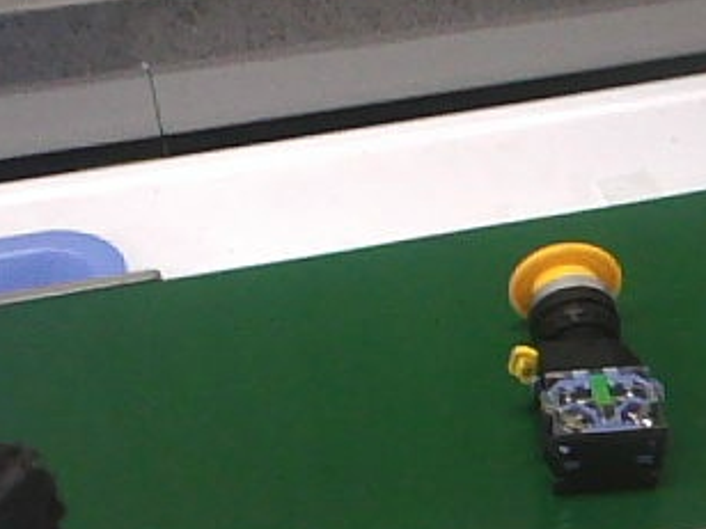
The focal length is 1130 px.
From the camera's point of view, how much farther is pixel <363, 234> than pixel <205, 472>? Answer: 18.3 centimetres
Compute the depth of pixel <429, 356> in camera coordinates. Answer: 38.5 centimetres
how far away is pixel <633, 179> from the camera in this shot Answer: 55.8 centimetres
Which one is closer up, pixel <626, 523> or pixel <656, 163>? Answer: pixel <626, 523>
